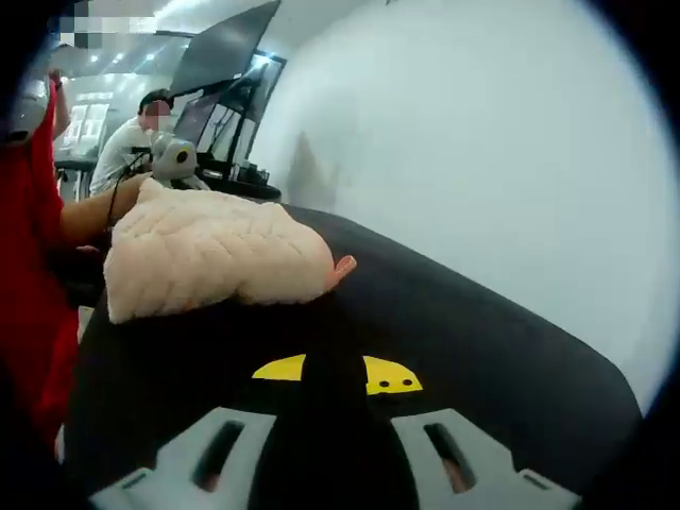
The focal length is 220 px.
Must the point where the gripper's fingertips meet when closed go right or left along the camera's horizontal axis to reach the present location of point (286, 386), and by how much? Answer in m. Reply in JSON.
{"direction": "left", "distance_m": 0.033}

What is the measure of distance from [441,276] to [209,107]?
927 mm

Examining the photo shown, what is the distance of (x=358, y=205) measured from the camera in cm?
89.3

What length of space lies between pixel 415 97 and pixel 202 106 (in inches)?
32.42

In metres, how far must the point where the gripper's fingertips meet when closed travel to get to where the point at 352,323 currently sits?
0.058

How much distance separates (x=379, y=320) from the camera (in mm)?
204

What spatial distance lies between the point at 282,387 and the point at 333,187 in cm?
101.6

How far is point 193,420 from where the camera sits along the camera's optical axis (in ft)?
0.201

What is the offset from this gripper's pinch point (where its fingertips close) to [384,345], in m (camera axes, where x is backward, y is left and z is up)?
(-0.036, -0.024, -0.016)

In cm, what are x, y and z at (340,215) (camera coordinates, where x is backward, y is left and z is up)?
(-97.3, -0.7, 17.3)

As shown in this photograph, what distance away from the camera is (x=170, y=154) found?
262 mm

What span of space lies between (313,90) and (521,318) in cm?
166.0

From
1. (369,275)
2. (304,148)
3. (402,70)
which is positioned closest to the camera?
(369,275)

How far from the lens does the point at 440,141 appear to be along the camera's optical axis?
1.986ft

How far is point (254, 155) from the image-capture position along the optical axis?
203.8 centimetres

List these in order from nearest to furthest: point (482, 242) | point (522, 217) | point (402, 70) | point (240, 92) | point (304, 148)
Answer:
point (522, 217) → point (482, 242) → point (402, 70) → point (240, 92) → point (304, 148)

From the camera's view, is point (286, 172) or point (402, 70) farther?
point (286, 172)

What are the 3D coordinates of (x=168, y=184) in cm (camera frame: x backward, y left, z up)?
(-28.8, 29.3, 12.1)

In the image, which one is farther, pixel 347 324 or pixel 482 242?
pixel 482 242

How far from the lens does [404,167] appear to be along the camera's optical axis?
721mm

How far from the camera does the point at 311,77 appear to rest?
1.306 meters

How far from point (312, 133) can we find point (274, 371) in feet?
4.470

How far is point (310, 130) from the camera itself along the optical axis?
122.3cm

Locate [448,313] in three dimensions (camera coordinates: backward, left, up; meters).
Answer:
(-0.264, -0.146, -0.079)

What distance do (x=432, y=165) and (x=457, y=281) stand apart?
387 millimetres

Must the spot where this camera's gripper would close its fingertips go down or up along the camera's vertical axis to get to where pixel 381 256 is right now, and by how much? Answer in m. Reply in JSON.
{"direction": "up", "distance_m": 0.051}

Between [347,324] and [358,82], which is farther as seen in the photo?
[358,82]
